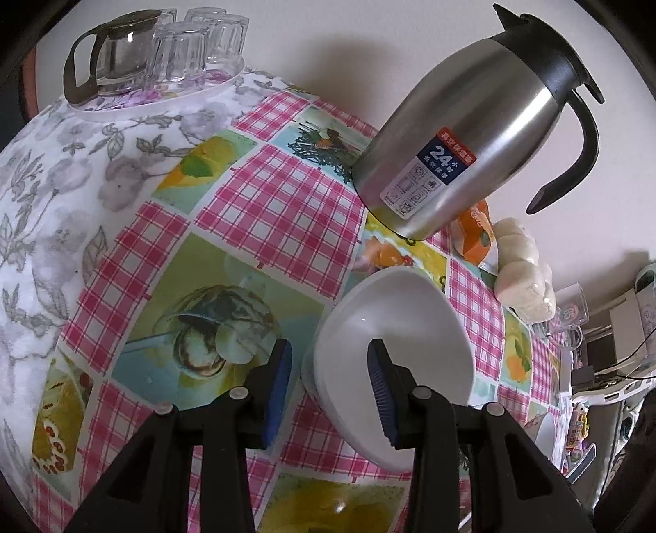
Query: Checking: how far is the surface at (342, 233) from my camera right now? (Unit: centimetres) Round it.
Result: approximately 22 centimetres
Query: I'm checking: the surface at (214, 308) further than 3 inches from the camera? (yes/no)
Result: yes
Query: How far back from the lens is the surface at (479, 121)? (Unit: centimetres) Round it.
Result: approximately 14 centimetres
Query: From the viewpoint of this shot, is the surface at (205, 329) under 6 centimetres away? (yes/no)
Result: no
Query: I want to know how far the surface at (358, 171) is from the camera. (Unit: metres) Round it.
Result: approximately 0.25 metres
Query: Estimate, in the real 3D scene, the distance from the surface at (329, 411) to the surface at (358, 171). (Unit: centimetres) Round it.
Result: approximately 23 centimetres
